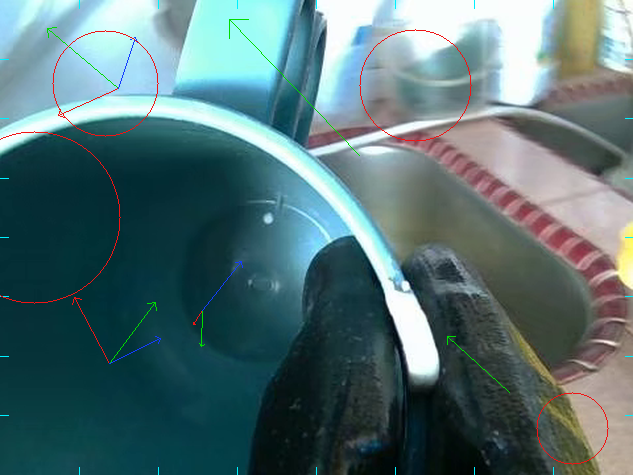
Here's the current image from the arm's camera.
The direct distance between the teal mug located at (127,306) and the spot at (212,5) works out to 3.0 in.
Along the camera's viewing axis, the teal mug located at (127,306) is 5.2 in out.
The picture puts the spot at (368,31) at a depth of 19.3 in.
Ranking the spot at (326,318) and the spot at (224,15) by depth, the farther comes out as the spot at (224,15).
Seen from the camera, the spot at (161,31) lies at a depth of 18.9 in.
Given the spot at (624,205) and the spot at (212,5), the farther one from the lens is the spot at (624,205).
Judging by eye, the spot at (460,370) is 2.4 in from the camera.
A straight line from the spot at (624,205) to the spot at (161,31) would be 16.3 in long.
